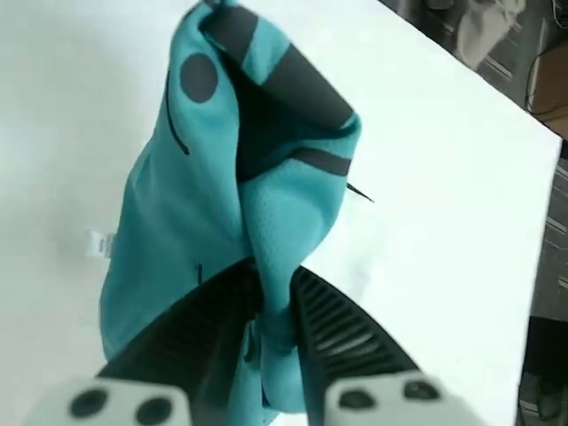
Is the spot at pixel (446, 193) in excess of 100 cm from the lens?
nope

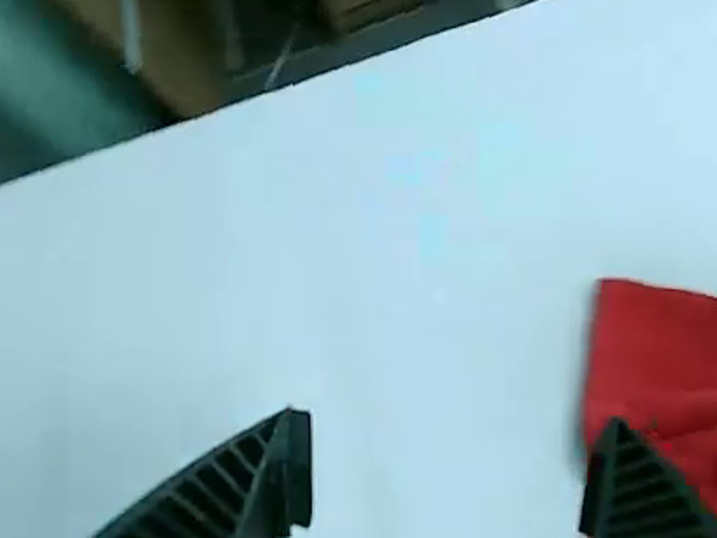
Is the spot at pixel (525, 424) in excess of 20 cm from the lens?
yep

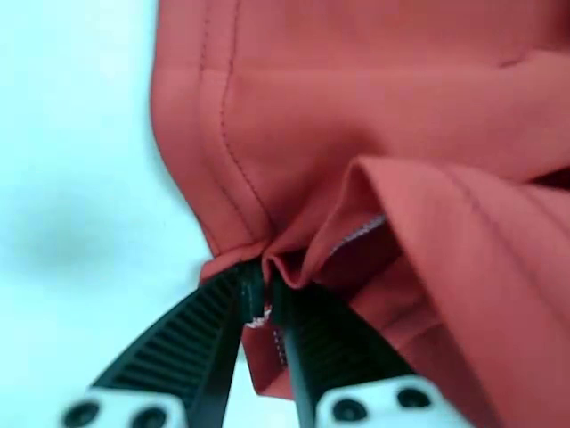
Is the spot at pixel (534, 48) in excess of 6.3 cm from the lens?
yep

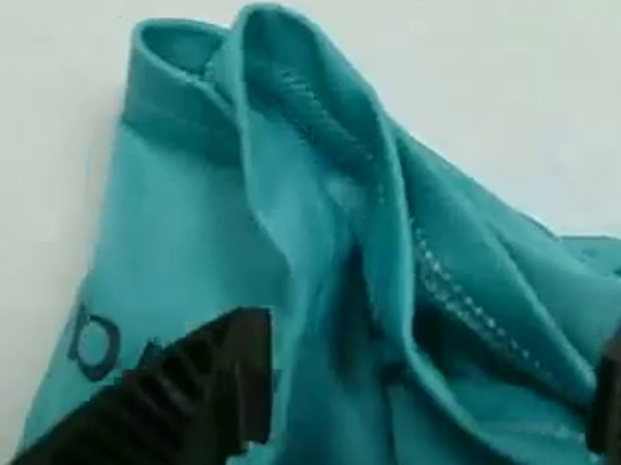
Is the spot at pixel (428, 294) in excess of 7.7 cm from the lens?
yep

